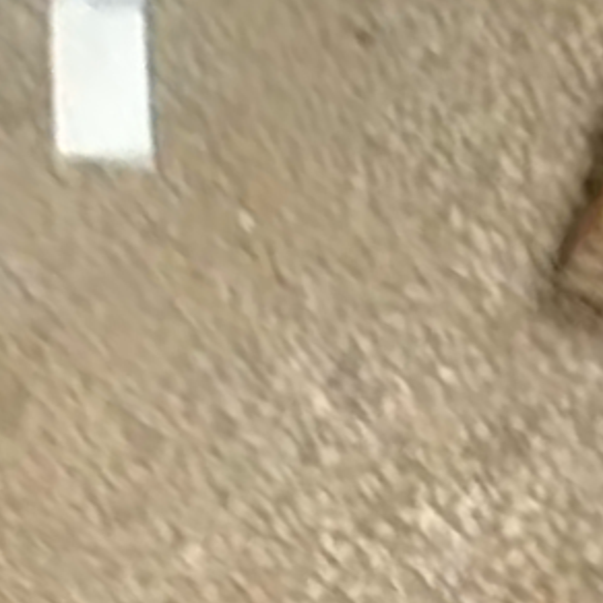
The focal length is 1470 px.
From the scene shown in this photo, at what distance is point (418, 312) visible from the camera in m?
0.909

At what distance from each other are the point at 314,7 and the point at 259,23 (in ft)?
0.126

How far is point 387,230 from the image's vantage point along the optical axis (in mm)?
923

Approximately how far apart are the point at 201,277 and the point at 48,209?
0.349 ft

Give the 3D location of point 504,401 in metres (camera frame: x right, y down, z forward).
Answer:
(0.121, 0.059, 0.901)

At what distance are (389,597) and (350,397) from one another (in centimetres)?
11.8

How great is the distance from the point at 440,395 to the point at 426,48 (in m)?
0.225

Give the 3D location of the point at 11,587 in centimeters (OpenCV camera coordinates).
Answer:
(-16.8, 16.6, 85.4)

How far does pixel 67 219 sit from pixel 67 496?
17.1 cm

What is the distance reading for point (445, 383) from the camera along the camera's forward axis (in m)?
0.903

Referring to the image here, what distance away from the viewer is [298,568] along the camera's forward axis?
0.866 m

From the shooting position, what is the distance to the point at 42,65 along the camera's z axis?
0.944 meters

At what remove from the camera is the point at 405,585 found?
0.867 metres

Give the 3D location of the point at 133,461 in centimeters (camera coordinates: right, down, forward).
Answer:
(-10.0, 9.5, 87.7)

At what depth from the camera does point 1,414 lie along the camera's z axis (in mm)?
883

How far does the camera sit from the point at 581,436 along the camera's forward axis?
89.6 centimetres

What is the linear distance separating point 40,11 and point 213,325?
0.244m

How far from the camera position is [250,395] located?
0.890 m
